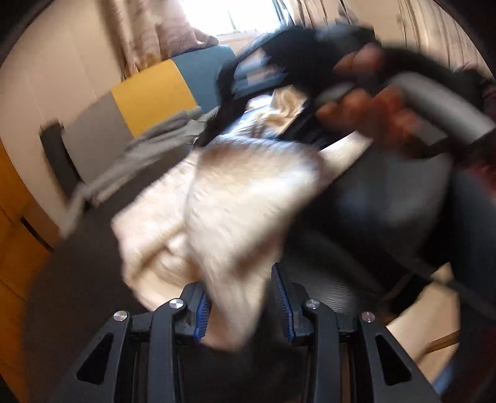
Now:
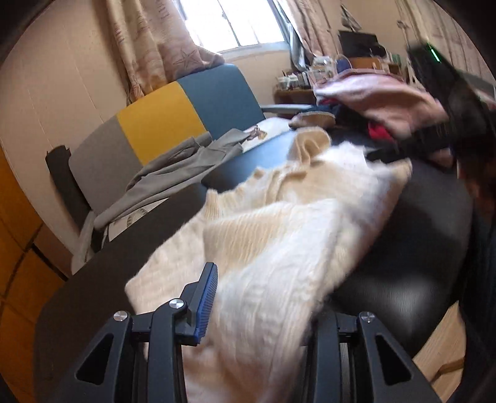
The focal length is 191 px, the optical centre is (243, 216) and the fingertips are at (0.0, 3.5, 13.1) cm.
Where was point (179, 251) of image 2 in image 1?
[166, 186]
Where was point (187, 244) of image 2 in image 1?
[173, 179]
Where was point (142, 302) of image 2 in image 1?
[127, 229]
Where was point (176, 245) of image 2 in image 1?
[163, 183]
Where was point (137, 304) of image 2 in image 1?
[122, 234]
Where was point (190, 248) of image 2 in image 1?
[176, 181]
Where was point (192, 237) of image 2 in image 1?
[178, 174]
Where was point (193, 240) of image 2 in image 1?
[179, 177]
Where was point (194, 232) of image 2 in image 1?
[179, 171]
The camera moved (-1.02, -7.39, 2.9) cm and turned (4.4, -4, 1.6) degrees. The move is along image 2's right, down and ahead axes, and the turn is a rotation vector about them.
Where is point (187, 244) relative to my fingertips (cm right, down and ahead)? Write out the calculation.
Same point in image 1: (173, 179)
Lens distortion: small
With the camera's turn undone = (173, 179) rotated by (-4.4, 4, -1.6) degrees = (188, 196)
Parallax in y = 196 − 244 = -48 px
Pixels from centre = 196 − 216 = -20 px
Depth = (focal length × move down − pixels from centre × move ahead) ÷ parallax = (191 × (-7.39) − (-20) × 2.9) ÷ (-48) = (-1411.49 − (-58)) ÷ (-48) = -1353.49 ÷ (-48) = 28.2 cm
Right of the camera ≈ -8.6 cm
Down from the camera ≈ 4.3 cm
From the fingertips = (right, down, depth) − fingertips = (-8.6, 4.3, 28.2) − (0.0, 3.5, 13.1) = (-8.6, 0.8, 15.1) cm
If I closed now, would that point be between the fingertips? no
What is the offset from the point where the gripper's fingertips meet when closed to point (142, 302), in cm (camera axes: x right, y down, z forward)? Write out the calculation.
Same point in image 1: (127, 229)
Lens distortion: too large to triangulate
Depth by eye ≈ 21.1 cm
Right of the camera ≈ -13.6 cm
Down from the camera ≈ 11.5 cm
From the fingertips = (right, down, depth) − fingertips = (-13.6, 11.5, 21.1) − (0.0, 3.5, 13.1) = (-13.6, 8.0, 8.0) cm
If I closed now, would that point be between the fingertips? no
